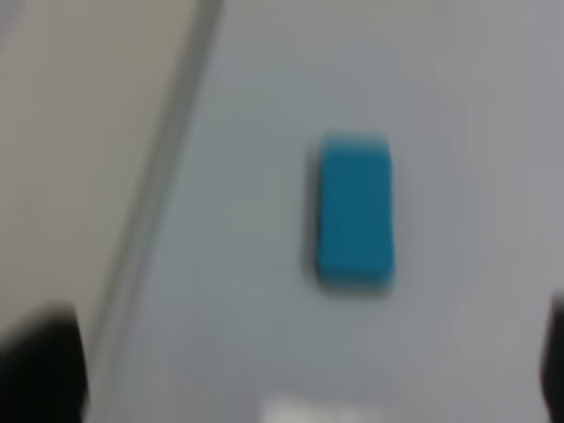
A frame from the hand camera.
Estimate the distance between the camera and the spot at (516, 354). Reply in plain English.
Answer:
Looks like 14.5 in.
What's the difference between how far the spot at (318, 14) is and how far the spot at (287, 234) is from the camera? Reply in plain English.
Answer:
It's 4.6 in deeper.
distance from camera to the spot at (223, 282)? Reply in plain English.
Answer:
It's 15.8 in away.
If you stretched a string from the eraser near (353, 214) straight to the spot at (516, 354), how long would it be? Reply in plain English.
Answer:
Looks like 5.3 in.
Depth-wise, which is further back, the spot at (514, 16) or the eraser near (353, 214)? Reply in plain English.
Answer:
The farther one is the spot at (514, 16).
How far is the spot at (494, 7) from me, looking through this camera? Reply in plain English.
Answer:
The camera is 21.0 in from the spot at (494, 7).
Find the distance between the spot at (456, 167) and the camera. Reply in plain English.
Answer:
It's about 17.4 in away.
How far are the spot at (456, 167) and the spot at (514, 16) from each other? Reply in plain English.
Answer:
About 7.0 in.
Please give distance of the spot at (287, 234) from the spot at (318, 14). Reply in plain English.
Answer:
About 9.0 in apart.
